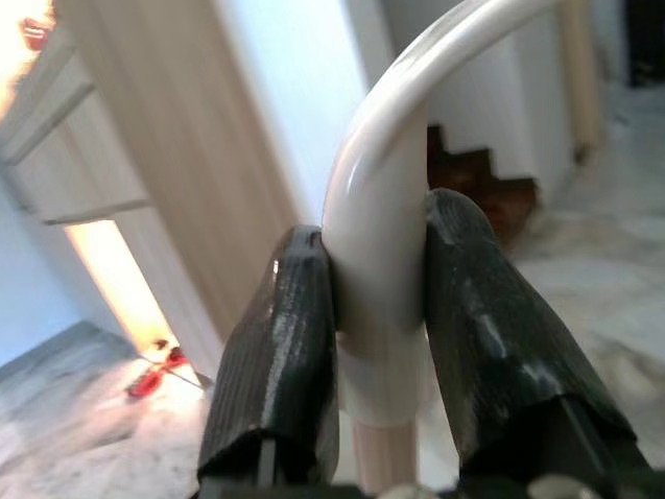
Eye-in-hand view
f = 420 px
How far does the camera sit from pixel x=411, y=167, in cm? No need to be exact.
7
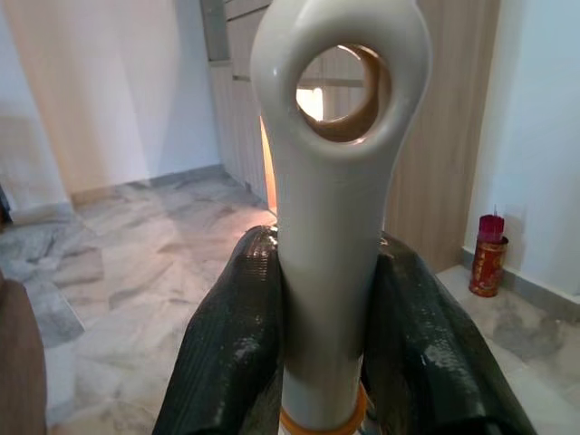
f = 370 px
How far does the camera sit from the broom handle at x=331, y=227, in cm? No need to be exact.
7
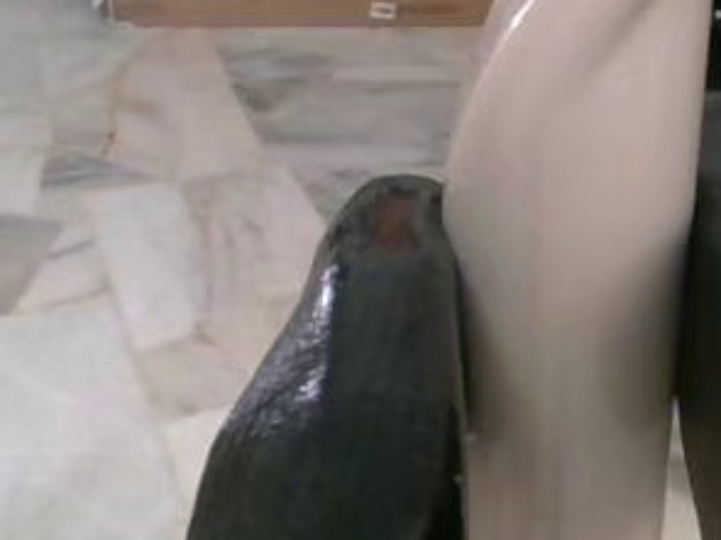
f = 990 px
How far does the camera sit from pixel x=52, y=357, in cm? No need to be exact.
111
